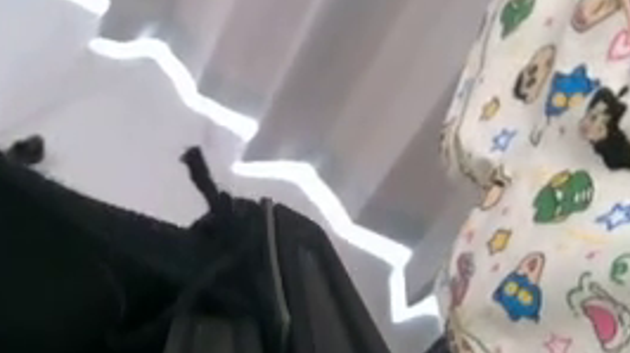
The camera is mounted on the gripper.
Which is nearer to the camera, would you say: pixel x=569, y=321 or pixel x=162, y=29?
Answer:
pixel x=569, y=321
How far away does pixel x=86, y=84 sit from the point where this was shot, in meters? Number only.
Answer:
1.50
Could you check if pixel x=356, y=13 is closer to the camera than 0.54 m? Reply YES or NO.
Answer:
NO
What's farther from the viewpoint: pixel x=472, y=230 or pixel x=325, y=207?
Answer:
pixel x=325, y=207
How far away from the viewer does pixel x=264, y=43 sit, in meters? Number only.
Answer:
1.47
